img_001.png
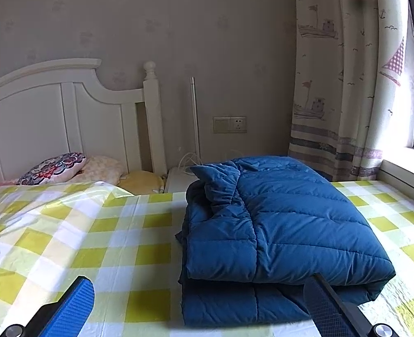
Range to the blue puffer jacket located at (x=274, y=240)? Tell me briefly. 236 mm, roughly.
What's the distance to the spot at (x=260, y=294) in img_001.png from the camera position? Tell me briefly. Approximately 238 mm.
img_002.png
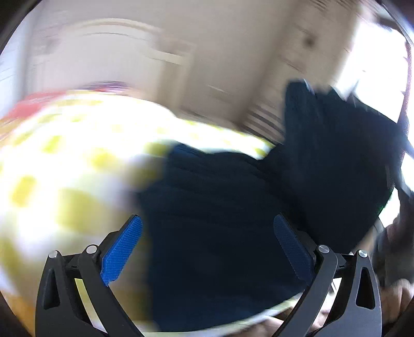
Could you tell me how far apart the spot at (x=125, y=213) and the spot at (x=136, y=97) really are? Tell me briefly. Somewhere around 934 mm.
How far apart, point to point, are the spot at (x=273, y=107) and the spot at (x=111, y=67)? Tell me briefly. Estimated: 1245 mm.
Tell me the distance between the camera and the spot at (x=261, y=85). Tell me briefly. The spot at (x=261, y=85) sits about 1166 mm away.
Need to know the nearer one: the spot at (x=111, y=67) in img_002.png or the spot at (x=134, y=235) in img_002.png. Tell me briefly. The nearer one is the spot at (x=134, y=235) in img_002.png.
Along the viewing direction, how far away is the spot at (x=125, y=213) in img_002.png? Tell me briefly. 190 mm, roughly.
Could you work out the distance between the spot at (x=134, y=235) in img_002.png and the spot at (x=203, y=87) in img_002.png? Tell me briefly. roughly 1232 mm
